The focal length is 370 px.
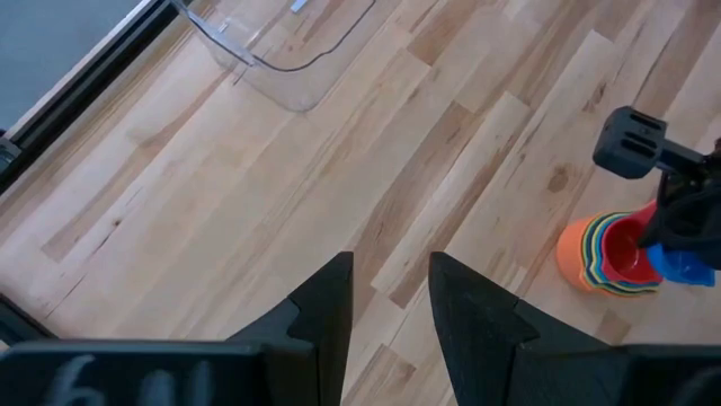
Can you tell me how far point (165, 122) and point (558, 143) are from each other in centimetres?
45.0

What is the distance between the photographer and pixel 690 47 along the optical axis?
0.465 meters

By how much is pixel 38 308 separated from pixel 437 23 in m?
0.533

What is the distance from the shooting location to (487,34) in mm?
448

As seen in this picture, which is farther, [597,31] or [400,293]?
[597,31]

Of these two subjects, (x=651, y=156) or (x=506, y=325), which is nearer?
(x=506, y=325)

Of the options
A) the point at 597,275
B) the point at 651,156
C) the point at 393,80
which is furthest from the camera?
the point at 393,80

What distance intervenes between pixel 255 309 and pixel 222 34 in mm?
316

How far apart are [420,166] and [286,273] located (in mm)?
187

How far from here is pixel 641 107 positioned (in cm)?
44.4

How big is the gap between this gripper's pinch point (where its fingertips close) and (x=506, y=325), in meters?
0.048

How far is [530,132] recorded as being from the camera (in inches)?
16.84

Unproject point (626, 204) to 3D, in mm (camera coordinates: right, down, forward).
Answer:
(306, -2, 419)

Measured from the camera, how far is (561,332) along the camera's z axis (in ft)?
0.203

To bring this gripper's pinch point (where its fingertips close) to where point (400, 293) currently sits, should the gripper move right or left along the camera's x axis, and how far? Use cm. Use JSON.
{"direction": "right", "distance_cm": 2.9}

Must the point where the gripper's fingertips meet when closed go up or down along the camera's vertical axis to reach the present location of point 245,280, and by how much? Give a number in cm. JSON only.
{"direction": "down", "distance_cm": 5.7}

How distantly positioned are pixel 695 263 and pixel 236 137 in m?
0.443

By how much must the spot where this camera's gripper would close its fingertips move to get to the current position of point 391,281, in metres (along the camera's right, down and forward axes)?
(0.020, 0.060, 0.276)

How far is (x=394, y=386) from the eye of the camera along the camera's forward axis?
1.201ft

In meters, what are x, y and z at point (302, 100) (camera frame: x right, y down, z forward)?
(-0.069, -0.120, 0.416)

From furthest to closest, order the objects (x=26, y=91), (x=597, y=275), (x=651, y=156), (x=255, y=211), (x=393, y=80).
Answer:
1. (x=26, y=91)
2. (x=393, y=80)
3. (x=255, y=211)
4. (x=597, y=275)
5. (x=651, y=156)

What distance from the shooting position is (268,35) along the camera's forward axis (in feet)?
1.404

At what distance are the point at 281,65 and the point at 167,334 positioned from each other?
0.313m

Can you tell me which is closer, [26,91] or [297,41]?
[297,41]

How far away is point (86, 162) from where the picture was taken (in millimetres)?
386

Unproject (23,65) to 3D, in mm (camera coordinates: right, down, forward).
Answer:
(-1195, -492, 1273)

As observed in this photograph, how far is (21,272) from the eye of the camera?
36.2 centimetres
